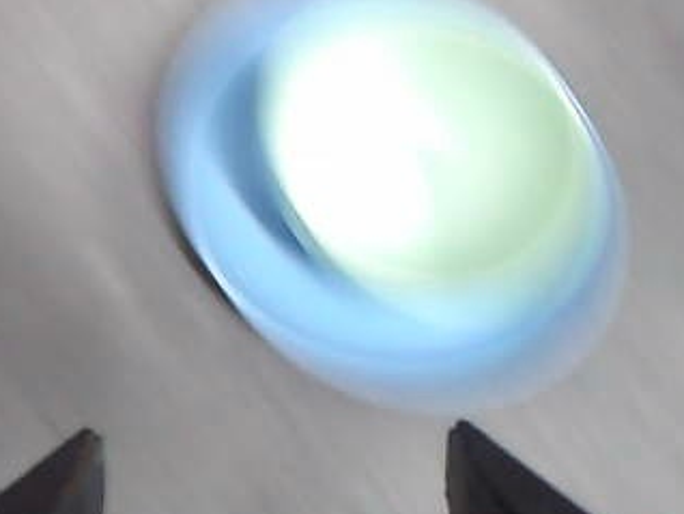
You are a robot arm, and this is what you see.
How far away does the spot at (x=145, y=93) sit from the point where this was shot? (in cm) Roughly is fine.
Looks like 43 centimeters.

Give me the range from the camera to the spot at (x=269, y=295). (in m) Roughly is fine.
Maybe 0.40 meters.

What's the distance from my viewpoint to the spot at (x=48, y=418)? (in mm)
The depth is 363 millimeters.

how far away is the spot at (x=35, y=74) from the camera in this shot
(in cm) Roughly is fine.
It's roughly 42 centimeters from the lens.

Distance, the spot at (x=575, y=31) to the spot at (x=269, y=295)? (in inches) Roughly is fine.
roughly 9 inches

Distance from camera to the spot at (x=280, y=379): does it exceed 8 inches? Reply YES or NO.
YES.

